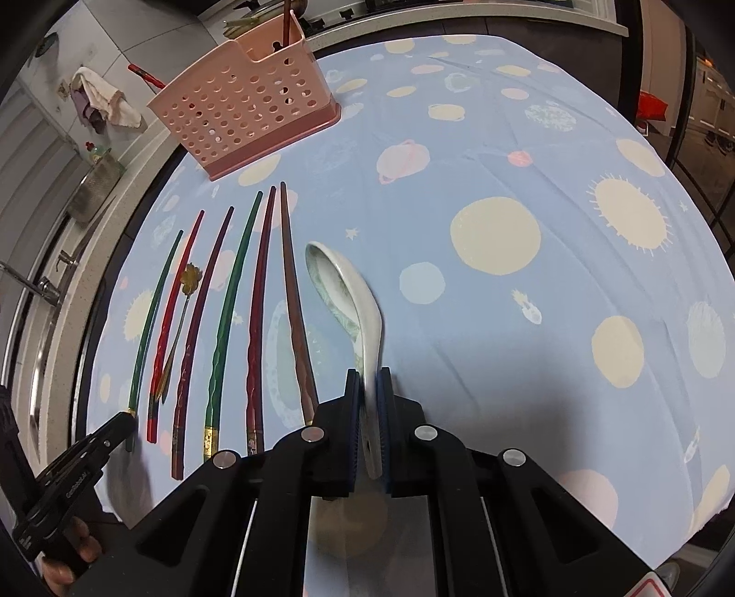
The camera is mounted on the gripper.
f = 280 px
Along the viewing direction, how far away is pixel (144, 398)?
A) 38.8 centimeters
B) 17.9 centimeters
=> B) 17.9 centimeters
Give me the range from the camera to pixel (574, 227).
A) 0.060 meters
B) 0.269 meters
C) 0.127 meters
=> C) 0.127 meters
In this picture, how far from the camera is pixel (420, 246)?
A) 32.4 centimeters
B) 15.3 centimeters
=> B) 15.3 centimeters
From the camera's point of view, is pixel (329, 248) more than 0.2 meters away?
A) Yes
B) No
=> B) No
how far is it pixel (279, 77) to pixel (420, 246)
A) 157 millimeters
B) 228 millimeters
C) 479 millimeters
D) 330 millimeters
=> B) 228 millimeters
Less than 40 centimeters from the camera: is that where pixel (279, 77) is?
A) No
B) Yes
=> B) Yes
